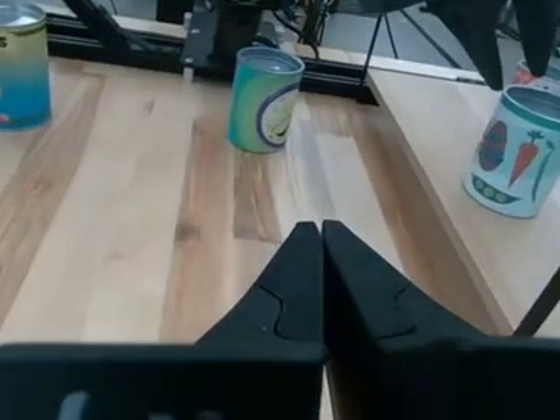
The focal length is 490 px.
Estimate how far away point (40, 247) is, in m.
0.337
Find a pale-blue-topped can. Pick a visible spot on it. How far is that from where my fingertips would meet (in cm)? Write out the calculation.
Where the fingertips would meet: pixel (315, 244), depth ≈ 10.9 cm
Pale-blue-topped can: pixel (539, 124), depth ≈ 34.6 cm
Ahead = object depth − fingertip depth = 34.6 − 10.9 = 23.7 cm
Right of the fingertips ≈ 18.2 cm
Down from the fingertips ≈ -4.4 cm
Straight-line distance = √(ahead² + right² + down²) = √(23.7² + 18.2² + (-4.4)²) = 30.2 cm
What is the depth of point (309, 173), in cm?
47.5
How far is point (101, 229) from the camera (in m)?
0.362
